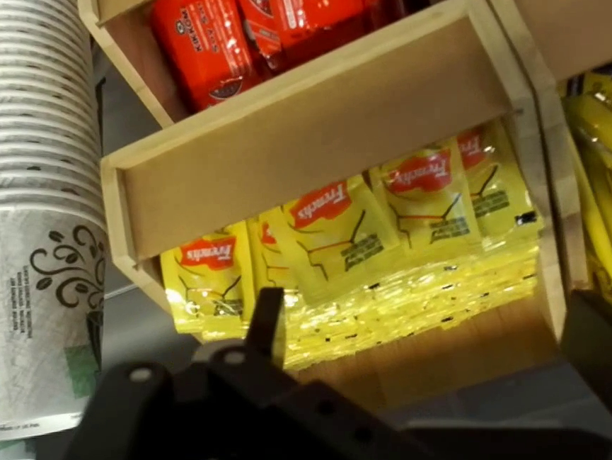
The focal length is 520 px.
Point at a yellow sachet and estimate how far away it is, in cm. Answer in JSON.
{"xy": [209, 285], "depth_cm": 22.4}
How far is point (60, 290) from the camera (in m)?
0.28
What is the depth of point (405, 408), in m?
0.31
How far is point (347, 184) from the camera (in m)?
0.20
